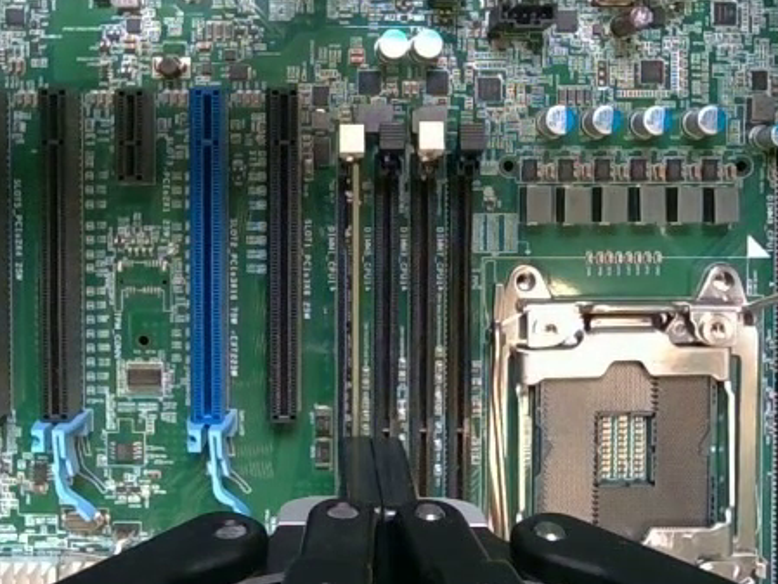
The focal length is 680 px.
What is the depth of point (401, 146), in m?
0.174
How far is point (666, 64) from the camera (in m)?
0.193
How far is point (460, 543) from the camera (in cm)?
9.2
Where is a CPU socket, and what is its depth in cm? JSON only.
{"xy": [628, 428], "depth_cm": 19.1}
